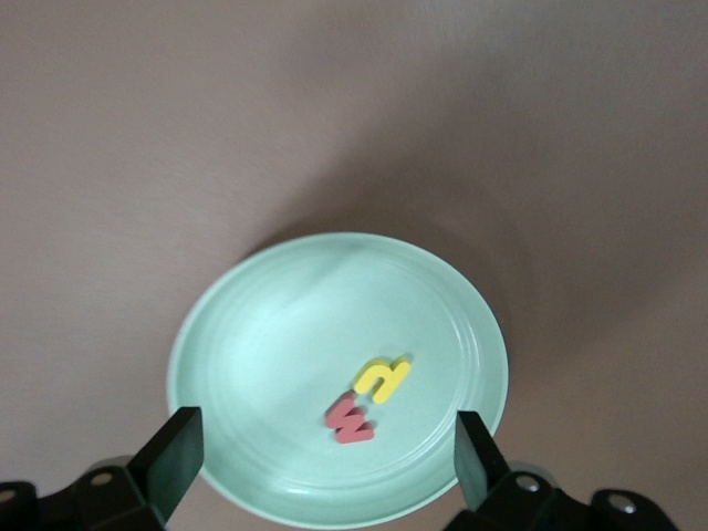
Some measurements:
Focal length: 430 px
How far to the left or right of where the gripper is pointing is the green plate at (x=279, y=337)?
Answer:
Measured sideways from the fingers, the position of the green plate at (x=279, y=337) is 0.037m left.
How much more forward travel do the fingers need to be level with the green plate at (x=279, y=337)?
Answer:
Depth-wise, along the approach, the green plate at (x=279, y=337) lies in front of the fingers by 0.098m.
For alignment with the green plate at (x=279, y=337), how much vertical motion in the tool frame does the gripper need?
Answer:
Aligning the fingers with the green plate at (x=279, y=337), as seen in the wrist camera, takes a vertical move of 0.012m up.
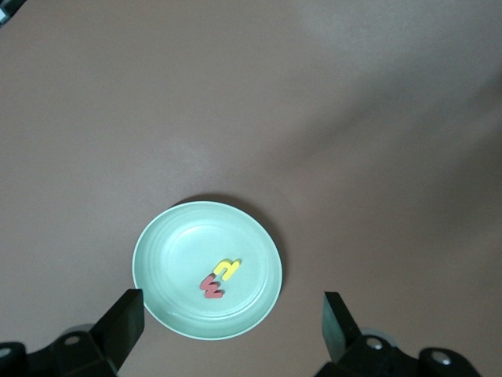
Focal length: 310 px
How far to the left or right of where the gripper is pointing is the blue plate at (x=196, y=236)?
Answer:
Measured sideways from the fingers, the position of the blue plate at (x=196, y=236) is 0.067m left.
How much more forward travel do the fingers need to be level with the blue plate at (x=196, y=236)?
Answer:
Depth-wise, along the approach, the blue plate at (x=196, y=236) lies in front of the fingers by 0.248m.
